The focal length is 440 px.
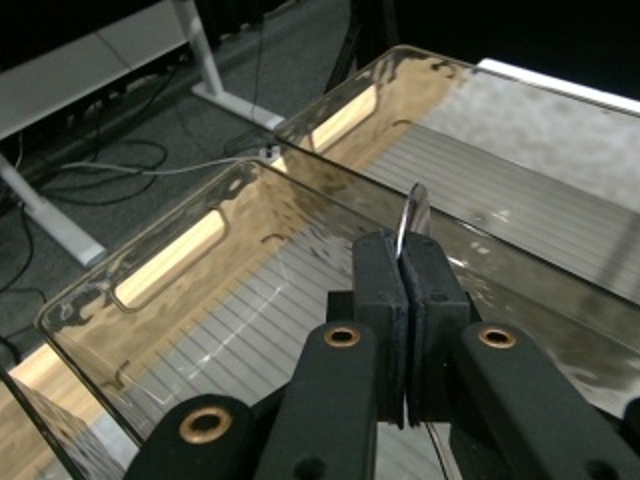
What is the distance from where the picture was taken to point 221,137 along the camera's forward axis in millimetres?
1597

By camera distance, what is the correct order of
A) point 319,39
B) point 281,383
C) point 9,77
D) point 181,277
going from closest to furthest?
point 281,383
point 181,277
point 9,77
point 319,39

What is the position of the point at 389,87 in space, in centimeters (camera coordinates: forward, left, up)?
(37.6, -6.1, 13.4)

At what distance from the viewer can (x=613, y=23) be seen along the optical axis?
53.6 cm

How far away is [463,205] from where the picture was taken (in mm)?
335

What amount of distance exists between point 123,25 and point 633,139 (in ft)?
5.155

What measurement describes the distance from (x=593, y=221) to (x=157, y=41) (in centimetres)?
160.7

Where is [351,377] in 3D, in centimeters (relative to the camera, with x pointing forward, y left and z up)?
(6.2, -0.5, -2.0)

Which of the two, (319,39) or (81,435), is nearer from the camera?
(81,435)

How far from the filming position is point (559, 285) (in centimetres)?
20.2

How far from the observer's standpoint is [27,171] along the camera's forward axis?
1.564 metres

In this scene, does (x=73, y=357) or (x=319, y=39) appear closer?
(x=73, y=357)

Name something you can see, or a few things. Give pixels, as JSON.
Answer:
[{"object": "clear bins", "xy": [533, 169]}]

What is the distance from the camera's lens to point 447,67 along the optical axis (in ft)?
1.134

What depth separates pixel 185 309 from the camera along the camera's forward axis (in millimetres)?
304

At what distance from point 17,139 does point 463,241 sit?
5.539 feet

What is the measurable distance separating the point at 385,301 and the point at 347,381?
0.021 metres

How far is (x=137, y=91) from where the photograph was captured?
185.6 centimetres
